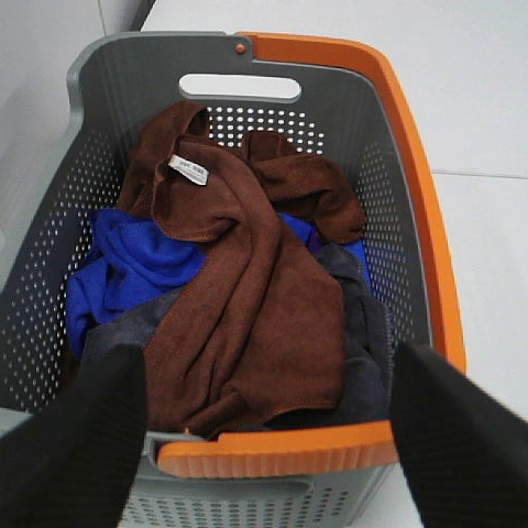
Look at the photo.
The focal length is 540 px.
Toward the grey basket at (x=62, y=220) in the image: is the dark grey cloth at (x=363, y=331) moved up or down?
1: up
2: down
1
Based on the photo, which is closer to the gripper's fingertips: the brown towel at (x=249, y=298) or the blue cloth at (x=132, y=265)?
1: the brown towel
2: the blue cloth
1
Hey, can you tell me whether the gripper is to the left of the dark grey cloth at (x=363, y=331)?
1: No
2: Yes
2
